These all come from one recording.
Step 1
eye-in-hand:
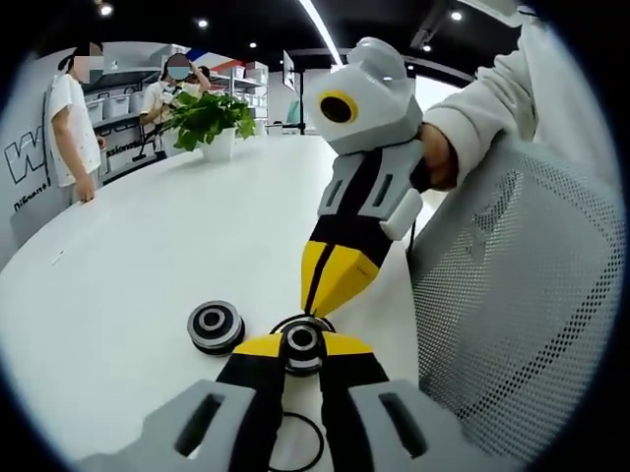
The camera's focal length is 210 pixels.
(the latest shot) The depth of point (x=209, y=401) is 1.8 inches.
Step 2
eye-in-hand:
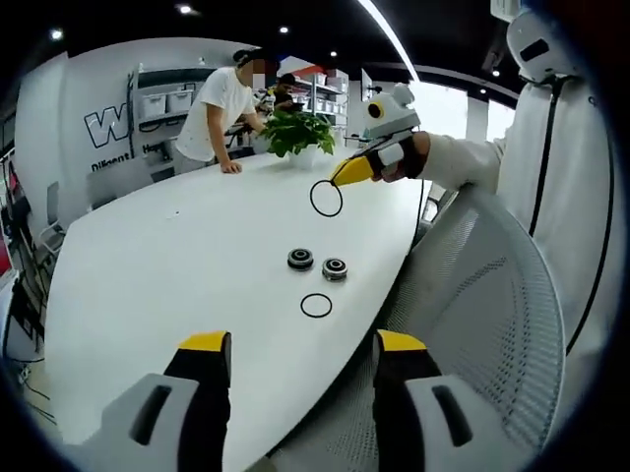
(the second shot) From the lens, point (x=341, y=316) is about 10.5 inches away.
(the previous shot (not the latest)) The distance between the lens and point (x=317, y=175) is 19.8 inches.
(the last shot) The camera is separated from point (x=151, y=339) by 7.9 inches.
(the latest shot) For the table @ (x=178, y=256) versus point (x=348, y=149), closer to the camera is the table @ (x=178, y=256).
